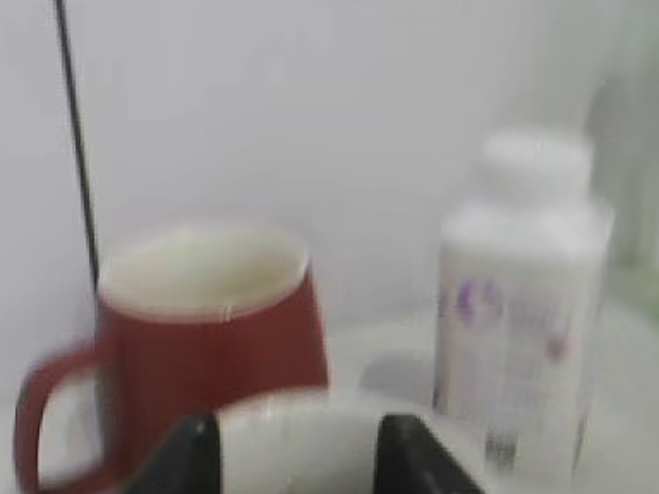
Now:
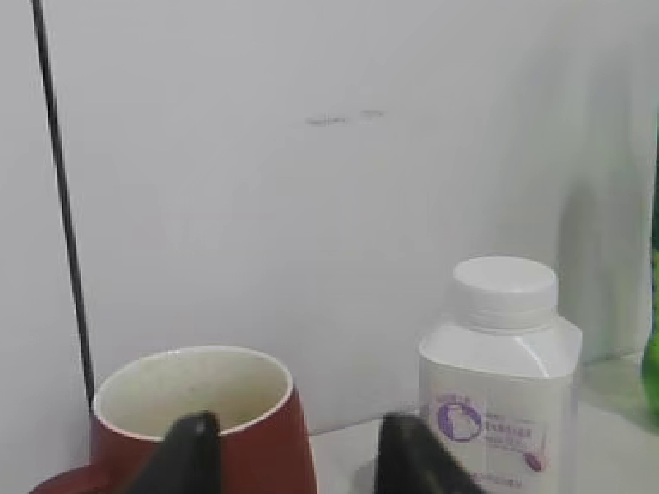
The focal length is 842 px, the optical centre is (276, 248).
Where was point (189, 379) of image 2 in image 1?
[197, 264]
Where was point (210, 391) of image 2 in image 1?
[221, 269]
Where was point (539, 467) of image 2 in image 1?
[560, 358]
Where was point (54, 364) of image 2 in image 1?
[57, 248]
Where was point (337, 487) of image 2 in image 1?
[348, 377]
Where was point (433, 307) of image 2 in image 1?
[451, 201]
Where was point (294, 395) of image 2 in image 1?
[307, 278]
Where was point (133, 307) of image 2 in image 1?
[139, 191]
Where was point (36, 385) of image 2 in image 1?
[40, 268]
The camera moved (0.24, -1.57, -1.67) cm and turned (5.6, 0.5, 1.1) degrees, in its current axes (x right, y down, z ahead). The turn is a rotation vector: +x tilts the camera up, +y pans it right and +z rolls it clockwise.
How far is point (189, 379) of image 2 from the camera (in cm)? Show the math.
Same point in image 1: (197, 264)
Lens distortion: small
With the camera's turn undone = (197, 264) rotated by (-5.6, -0.5, -1.1) degrees = (190, 348)
Disparity in y = 348 − 379 = -31 px
Pixels from centre = 348 − 248 = 100 px
Depth = (focal length × move down − pixels from centre × move ahead) ÷ disparity = (842 × (-1.57) − 100 × (-1.67)) ÷ (-31) = (-1321.94 − (-167)) ÷ (-31) = -1154.94 ÷ (-31) = 37.3 cm
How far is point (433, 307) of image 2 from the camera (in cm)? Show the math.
Same point in image 1: (451, 201)
Lens distortion: small
With the camera's turn undone = (451, 201) rotated by (-5.6, -0.5, -1.1) degrees = (443, 280)
Disparity in y = 280 − 307 = -27 px
Pixels from centre = 280 − 248 = 32 px
Depth = (focal length × move down − pixels from centre × move ahead) ÷ disparity = (842 × (-1.57) − 32 × (-1.67)) ÷ (-27) = (-1321.94 − (-53.44)) ÷ (-27) = -1268.5 ÷ (-27) = 47.0 cm
